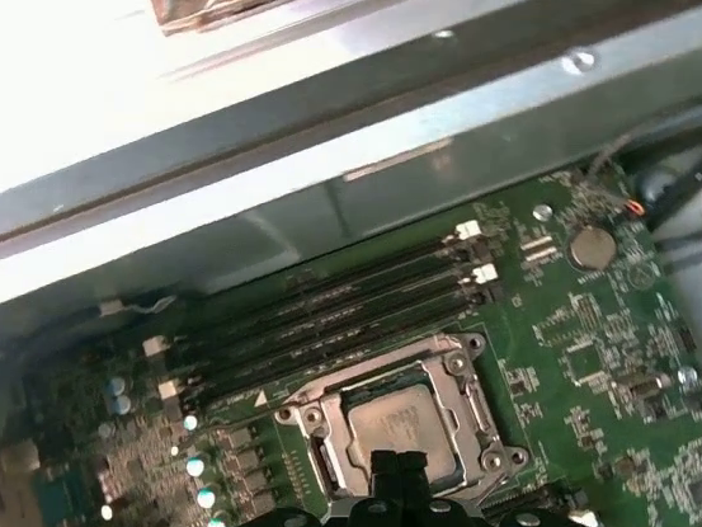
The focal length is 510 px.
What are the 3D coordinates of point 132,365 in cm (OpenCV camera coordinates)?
(-10.2, 4.8, 23.7)

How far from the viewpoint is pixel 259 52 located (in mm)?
274

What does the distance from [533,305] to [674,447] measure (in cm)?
9.2

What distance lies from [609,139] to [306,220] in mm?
143

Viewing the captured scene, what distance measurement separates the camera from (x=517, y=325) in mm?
232

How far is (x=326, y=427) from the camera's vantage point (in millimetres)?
227

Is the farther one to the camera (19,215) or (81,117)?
(81,117)

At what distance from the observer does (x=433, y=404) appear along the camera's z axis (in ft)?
0.728

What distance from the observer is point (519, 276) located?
0.767 feet

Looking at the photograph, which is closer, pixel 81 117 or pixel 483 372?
pixel 483 372

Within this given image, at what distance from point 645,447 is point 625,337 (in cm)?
5.2

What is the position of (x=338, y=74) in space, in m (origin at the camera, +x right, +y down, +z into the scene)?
(-0.002, -0.033, 0.090)

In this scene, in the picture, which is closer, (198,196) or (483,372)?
(198,196)

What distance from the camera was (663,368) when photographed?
0.227 metres

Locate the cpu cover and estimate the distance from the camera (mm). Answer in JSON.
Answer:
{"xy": [323, 432], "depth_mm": 228}

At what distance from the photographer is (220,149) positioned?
0.294ft

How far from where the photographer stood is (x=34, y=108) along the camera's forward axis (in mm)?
275

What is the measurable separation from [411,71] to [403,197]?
0.097 metres
